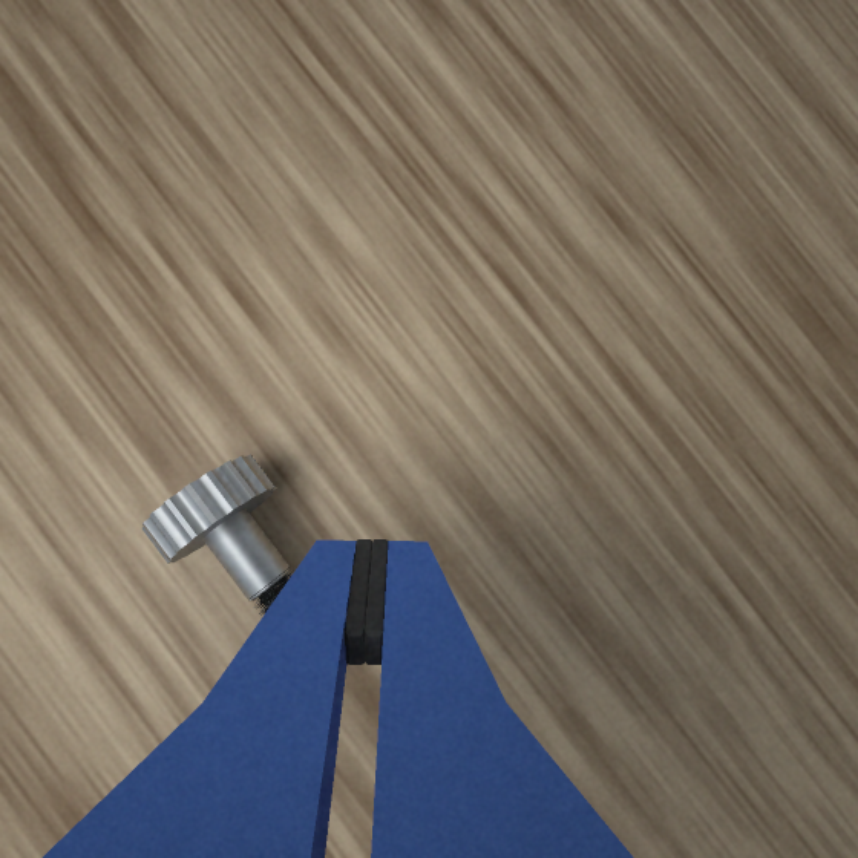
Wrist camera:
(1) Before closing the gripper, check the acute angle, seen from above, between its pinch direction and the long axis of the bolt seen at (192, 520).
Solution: 51 degrees.
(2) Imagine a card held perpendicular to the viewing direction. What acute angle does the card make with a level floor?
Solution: 5 degrees.
